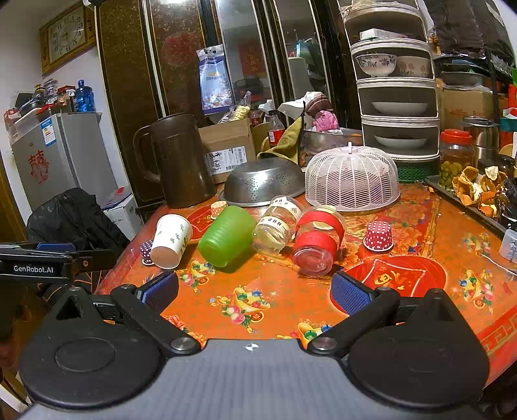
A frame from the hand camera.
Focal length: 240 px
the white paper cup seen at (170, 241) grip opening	2.3 inches.
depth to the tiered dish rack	16.7 inches.
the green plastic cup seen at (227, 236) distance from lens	14.1 inches.
